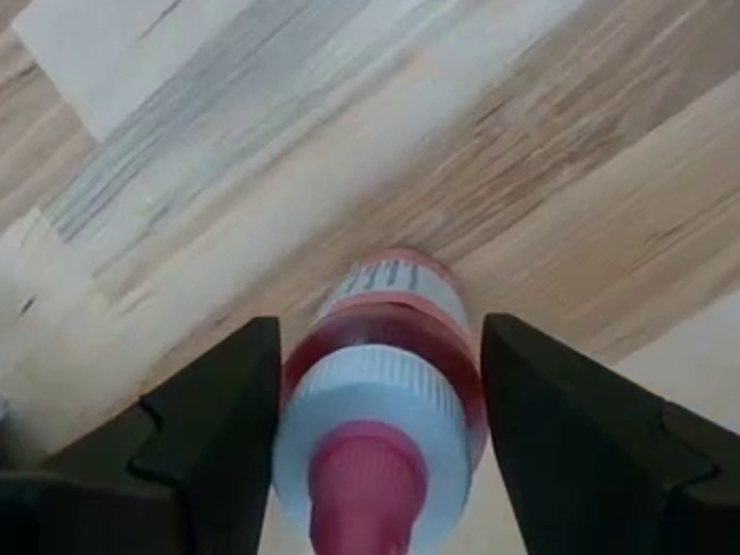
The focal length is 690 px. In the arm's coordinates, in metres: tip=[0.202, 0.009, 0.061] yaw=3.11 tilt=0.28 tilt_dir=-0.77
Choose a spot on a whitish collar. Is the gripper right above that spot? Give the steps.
Whitish collar: pixel (311, 411)
Where the gripper would land: (387, 350)
Offset right in the picture ~ -0.008 m
Offset up in the picture ~ -0.003 m
Picture right, in the arm's axes = (cos(yaw), sin(yaw)) = (cos(3.11), sin(3.11)) = (-1.000, 0.032)
Picture up, in the arm's axes = (-sin(yaw), cos(yaw)) = (-0.032, -1.000)
Move = offset right * picture right + offset up * picture up = -0.008 * (-1.000, 0.032) + (-0.003) * (-0.032, -1.000) = (0.008, 0.003) m
New position = tip + move = (0.202, 0.009) + (0.008, 0.003) = (0.210, 0.012) m
Length of the move = sqrt(0.008**2 + 0.003**2) = 0.009 m
Lined up (within 0.02 m)? 0.009 < 0.02, so yes
